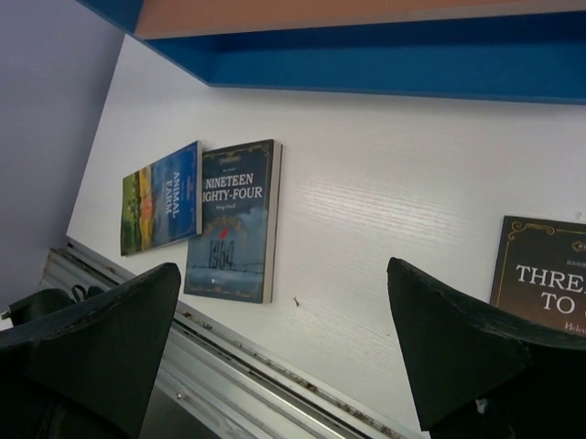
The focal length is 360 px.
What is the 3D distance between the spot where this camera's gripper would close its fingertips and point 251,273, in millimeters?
309

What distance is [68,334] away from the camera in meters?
0.077

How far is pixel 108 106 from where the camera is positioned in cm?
72.3

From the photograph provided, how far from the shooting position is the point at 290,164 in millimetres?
469

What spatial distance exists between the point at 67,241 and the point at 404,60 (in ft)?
2.433

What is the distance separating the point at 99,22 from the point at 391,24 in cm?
61.0

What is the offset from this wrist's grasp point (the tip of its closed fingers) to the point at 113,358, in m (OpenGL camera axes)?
(-0.043, -0.017, 0.054)

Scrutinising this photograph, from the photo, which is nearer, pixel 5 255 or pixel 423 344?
pixel 423 344

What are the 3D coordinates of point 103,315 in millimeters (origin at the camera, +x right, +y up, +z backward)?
(-48, -24, -91)

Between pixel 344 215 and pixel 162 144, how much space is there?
36.4 cm

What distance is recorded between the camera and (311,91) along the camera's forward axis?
471 mm

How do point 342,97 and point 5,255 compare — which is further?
point 5,255

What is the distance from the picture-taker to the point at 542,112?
1.088ft

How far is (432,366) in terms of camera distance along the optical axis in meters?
0.100

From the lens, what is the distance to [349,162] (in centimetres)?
42.6

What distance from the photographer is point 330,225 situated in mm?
425

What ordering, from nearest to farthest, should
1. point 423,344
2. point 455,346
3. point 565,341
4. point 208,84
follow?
1. point 565,341
2. point 455,346
3. point 423,344
4. point 208,84

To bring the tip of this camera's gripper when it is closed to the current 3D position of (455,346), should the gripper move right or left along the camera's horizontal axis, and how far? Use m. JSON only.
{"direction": "right", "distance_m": 0.044}

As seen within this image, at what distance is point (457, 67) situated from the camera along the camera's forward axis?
36.9 cm

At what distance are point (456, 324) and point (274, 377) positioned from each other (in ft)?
1.292

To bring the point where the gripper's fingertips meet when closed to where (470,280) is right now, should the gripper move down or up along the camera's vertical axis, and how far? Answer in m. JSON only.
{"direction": "down", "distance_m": 0.036}

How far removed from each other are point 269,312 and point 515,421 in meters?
0.398

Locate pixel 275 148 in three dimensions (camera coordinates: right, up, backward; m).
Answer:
(-0.025, 0.095, -0.465)

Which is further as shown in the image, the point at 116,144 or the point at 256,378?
the point at 116,144

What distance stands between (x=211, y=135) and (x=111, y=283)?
1.063 ft

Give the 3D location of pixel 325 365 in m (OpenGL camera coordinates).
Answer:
(0.034, -0.159, -0.400)

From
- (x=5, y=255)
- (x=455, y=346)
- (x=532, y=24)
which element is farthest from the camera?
(x=5, y=255)
